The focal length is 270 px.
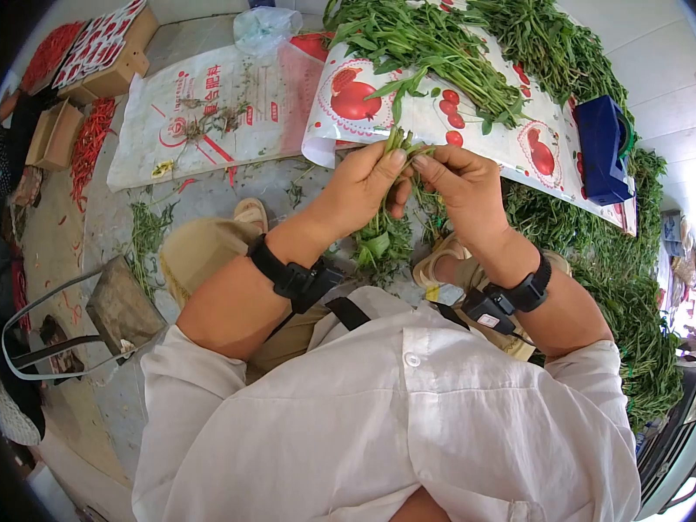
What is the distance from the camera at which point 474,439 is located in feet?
0.452

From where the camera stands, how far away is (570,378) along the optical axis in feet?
0.595

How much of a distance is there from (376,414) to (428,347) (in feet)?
0.263

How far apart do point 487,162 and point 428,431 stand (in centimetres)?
22.7

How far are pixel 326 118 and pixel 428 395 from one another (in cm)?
29.5

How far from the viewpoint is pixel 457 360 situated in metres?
0.200

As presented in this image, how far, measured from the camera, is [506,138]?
0.991 ft

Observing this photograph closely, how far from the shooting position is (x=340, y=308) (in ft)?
1.306

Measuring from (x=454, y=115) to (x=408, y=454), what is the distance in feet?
1.205

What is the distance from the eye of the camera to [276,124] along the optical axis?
0.741m

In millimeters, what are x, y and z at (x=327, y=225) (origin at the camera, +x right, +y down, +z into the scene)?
(-18, -32, 237)

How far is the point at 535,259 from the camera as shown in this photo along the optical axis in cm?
21.2

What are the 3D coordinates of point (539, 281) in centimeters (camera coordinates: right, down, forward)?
(18.7, 2.1, 21.2)

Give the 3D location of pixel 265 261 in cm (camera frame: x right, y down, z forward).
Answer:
(-7.7, 0.0, 24.1)

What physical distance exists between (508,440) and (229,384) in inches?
9.27

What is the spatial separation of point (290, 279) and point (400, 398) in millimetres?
146

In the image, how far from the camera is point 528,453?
11.2cm

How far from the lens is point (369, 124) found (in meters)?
0.279
